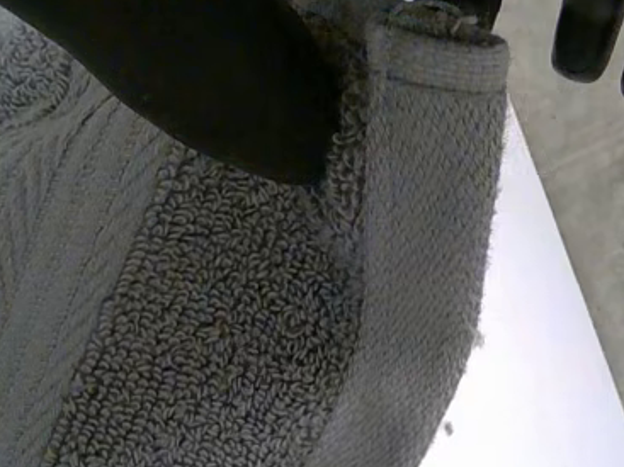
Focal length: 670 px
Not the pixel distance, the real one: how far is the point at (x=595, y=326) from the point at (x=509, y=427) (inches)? 10.4 inches
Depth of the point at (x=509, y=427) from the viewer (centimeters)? 41.7 centimeters
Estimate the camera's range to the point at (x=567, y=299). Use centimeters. 60.2 centimeters
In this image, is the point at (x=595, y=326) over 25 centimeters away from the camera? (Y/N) Y
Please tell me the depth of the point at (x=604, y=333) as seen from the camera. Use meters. 0.624 meters
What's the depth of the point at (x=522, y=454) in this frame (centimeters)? 41.7 centimeters
